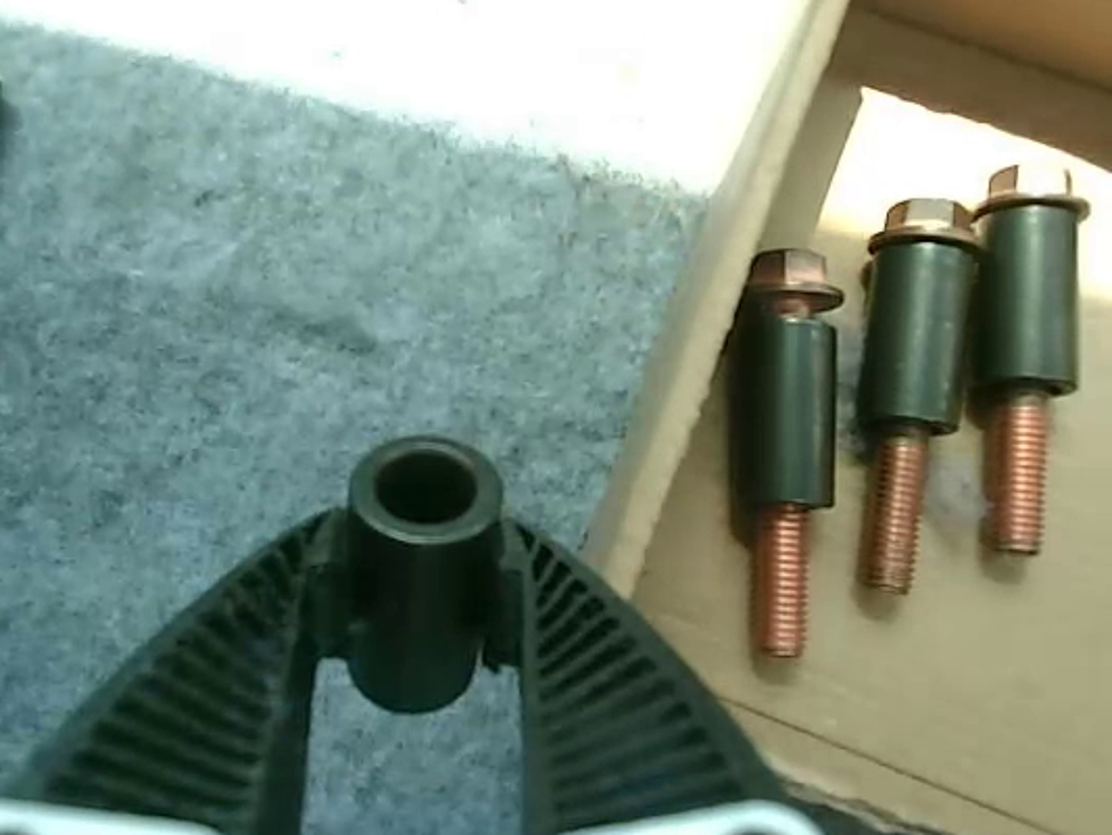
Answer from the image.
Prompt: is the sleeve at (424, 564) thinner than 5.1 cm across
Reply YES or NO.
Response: YES

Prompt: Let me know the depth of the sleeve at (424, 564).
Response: 11 cm

